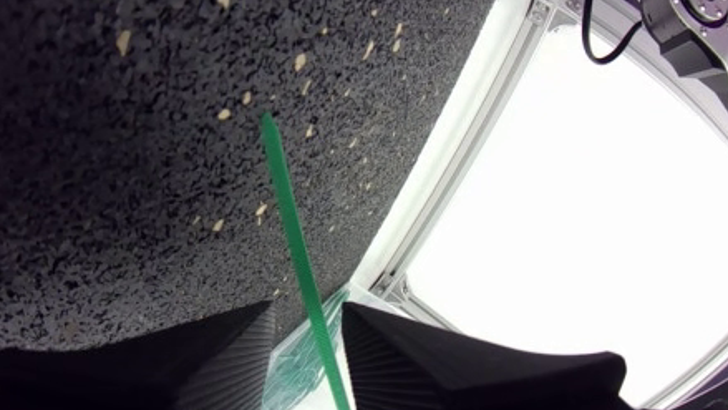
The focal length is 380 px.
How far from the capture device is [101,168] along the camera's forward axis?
0.200 feet

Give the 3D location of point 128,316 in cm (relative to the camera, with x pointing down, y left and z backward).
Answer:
(3.5, 7.2, -9.6)

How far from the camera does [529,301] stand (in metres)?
0.74

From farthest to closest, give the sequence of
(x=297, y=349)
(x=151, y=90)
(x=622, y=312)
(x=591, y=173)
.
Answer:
(x=622, y=312), (x=591, y=173), (x=297, y=349), (x=151, y=90)

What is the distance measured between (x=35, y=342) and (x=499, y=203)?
725mm

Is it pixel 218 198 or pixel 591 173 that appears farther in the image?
pixel 591 173

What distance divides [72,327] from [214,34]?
8.4 cm

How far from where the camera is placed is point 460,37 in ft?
0.71

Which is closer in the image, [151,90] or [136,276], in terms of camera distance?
[151,90]

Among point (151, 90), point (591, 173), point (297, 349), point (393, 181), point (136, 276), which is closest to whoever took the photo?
point (151, 90)

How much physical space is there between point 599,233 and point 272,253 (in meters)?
0.66

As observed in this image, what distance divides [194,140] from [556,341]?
0.87 metres

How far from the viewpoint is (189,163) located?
0.09 meters

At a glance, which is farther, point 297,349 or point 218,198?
point 297,349

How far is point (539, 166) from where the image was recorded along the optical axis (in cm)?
63.3

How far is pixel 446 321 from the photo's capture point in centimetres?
85.2

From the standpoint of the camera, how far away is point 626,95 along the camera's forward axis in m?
0.51

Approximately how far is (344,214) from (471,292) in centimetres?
65.4

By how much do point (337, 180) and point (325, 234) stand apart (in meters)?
0.05

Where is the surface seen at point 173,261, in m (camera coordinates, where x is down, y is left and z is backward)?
(0.017, 0.057, -0.102)

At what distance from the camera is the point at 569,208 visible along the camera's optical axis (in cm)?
63.0

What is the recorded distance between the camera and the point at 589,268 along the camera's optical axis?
0.65 meters

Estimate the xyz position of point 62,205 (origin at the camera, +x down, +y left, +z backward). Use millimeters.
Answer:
(0, 58, -56)
